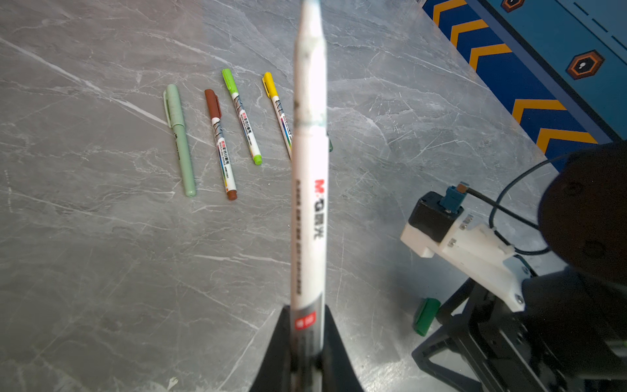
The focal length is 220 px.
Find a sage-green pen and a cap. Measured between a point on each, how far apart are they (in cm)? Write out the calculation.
Sage-green pen: pixel (180, 142), depth: about 24.0 cm
Cap: pixel (425, 315), depth: about 23.5 cm
Gap across the image: about 31.8 cm
Depth gap = 24.0 - 23.5 = 0.5 cm
Distance = sqrt(gap across the image^2 + depth gap^2) = sqrt(31.8^2 + 0.5^2) = 31.8 cm
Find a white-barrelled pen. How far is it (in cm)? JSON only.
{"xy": [309, 203], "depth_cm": 5.8}
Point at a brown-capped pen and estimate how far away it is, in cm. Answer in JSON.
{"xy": [220, 145], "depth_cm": 24.9}
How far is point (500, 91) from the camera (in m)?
0.54
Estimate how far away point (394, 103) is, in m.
0.38
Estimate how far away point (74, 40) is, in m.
0.26
